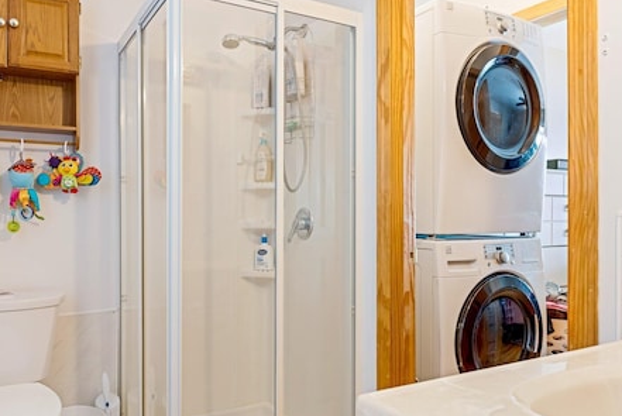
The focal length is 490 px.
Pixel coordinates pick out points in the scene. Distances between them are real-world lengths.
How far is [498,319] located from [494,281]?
8.0 inches

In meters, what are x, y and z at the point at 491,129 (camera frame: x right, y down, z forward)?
(0.83, -0.36, 2.38)

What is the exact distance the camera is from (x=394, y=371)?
6.38 ft

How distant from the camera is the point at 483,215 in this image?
2334 mm

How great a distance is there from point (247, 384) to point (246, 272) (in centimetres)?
47

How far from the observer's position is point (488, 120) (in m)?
2.37

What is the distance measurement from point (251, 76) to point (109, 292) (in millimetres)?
1274

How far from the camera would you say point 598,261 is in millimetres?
1356

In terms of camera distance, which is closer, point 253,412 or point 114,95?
point 253,412

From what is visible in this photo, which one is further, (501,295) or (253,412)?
(501,295)

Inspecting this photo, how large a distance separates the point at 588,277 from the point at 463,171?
37.7 inches

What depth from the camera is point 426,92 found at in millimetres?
2257

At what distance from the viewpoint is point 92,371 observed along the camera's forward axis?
2275 millimetres

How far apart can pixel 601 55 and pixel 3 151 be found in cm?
227

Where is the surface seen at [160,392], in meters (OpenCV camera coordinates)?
(-0.58, 0.72, 1.81)

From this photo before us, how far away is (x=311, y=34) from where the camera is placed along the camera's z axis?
6.81ft

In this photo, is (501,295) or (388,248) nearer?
(388,248)

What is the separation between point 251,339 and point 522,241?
1.40 m

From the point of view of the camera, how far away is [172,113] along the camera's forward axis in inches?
66.6

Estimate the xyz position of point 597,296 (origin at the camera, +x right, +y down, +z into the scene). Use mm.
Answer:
(739, 234, 1351)

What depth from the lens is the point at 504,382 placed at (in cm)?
87
